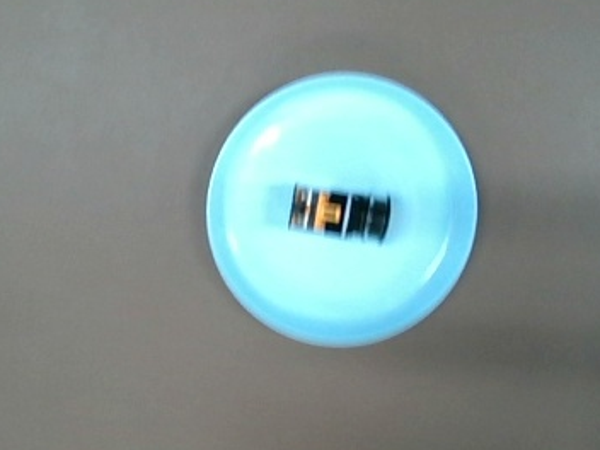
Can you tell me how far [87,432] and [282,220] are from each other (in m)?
0.228

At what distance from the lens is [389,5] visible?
462mm

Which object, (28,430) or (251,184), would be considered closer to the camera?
(251,184)

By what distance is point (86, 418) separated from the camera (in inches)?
19.67

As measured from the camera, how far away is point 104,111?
47.2 centimetres

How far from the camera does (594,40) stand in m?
0.462

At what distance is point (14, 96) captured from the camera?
0.472m

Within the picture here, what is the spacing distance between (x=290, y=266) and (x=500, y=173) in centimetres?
16.1

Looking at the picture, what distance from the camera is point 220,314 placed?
1.602 ft

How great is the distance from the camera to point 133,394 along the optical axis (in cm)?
49.7

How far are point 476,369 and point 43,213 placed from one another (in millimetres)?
341

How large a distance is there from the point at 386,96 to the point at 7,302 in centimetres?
31.7

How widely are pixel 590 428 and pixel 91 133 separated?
1.410ft

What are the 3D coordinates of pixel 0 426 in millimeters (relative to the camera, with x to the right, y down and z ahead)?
(-238, 160, 501)

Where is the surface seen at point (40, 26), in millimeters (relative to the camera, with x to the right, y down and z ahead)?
(-182, -138, 466)

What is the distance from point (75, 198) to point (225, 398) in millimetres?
186

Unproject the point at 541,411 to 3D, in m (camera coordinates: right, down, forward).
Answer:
(0.182, 0.141, 0.493)

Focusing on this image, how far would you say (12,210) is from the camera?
0.481 meters

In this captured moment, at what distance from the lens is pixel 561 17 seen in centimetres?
46.1

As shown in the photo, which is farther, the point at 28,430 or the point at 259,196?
the point at 28,430
